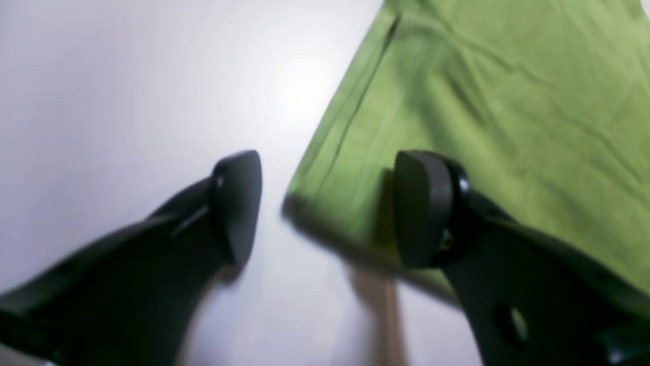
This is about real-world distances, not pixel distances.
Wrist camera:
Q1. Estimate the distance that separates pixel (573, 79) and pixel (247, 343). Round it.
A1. 10in.

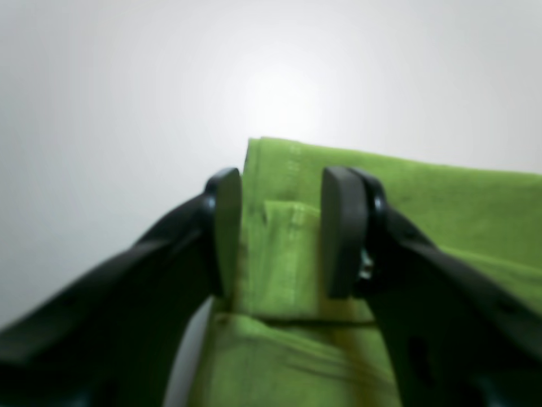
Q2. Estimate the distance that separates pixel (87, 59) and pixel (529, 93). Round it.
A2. 10in.

